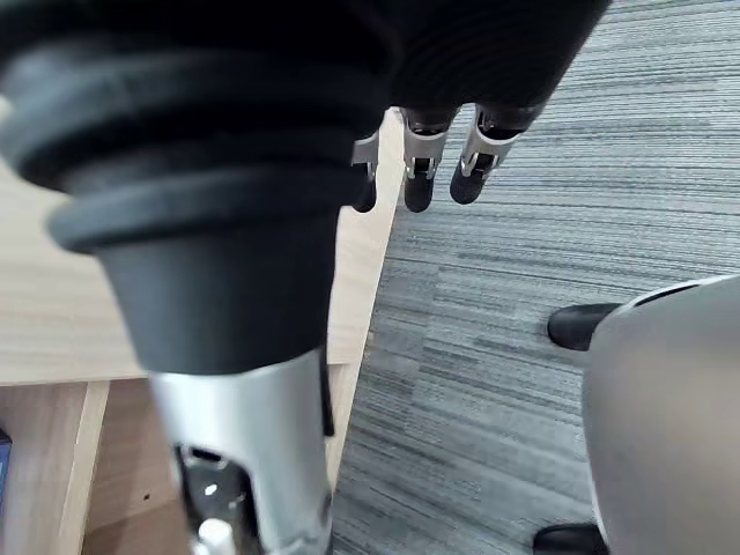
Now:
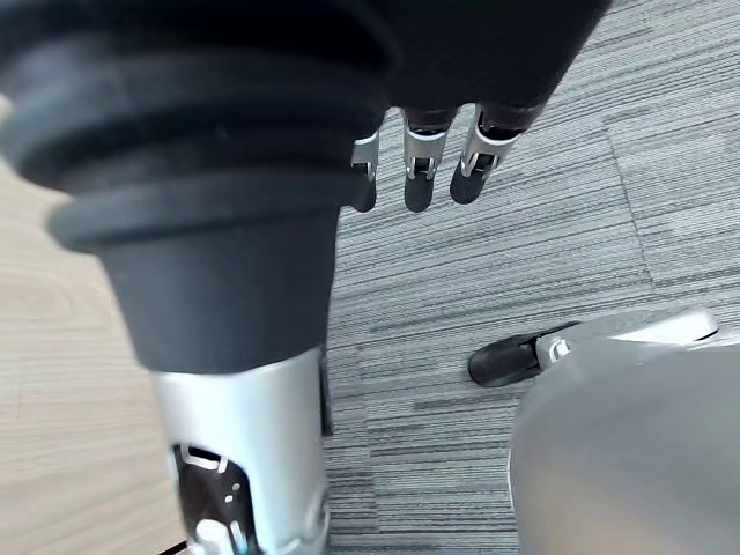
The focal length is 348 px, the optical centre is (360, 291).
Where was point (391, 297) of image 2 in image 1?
[491, 227]
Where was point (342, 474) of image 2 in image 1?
[387, 375]
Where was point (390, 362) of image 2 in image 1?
[467, 292]
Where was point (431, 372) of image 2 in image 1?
[506, 315]
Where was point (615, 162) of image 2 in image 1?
out of view
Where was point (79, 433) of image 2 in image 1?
hidden
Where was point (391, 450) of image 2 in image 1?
[439, 372]
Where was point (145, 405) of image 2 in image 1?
hidden
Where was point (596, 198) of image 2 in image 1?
out of view
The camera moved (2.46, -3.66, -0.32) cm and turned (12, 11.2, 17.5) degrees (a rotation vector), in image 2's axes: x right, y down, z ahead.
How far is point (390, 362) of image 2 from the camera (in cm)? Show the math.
In image 1: (467, 292)
Lens distortion: small
Without the rotation = (467, 292) rotated by (-12, -11.2, -17.5) degrees = (404, 342)
Parallax in y = 342 − 362 = -20 px
Pixels from centre = 342 − 291 = 51 px
Depth = (focal length × move down − pixels from centre × move ahead) / parallax = (348 × (-3.66) − 51 × (-0.32)) / (-20) = (-1273.68 − (-16.32)) / (-20) = -1257.36 / (-20) = 62.9 cm
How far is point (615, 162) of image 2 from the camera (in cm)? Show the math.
In image 1: out of view, so can't triangulate
Estimated depth ≈ 55.6 cm
